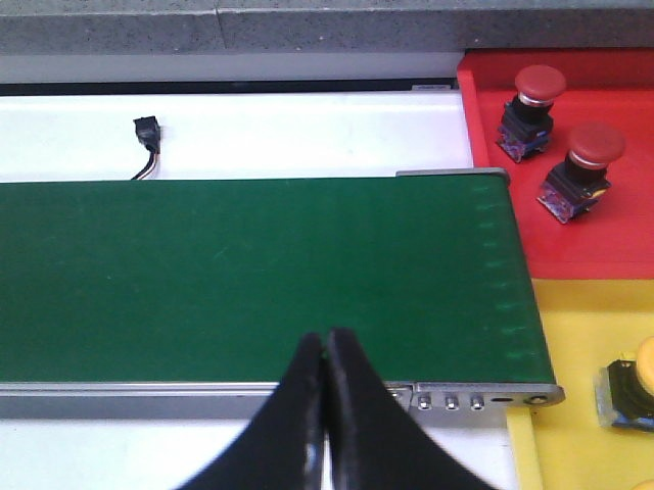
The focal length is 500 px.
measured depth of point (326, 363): 9.6 cm
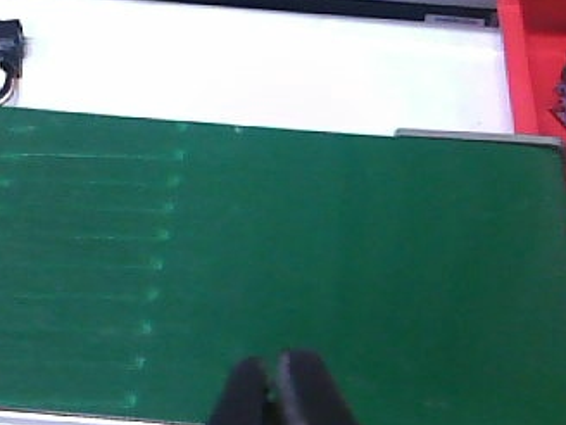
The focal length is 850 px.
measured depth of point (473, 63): 52.7 cm
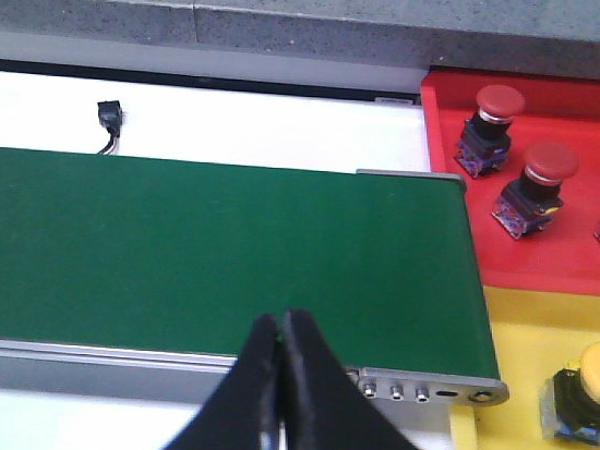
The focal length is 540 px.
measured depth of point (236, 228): 35.4 cm
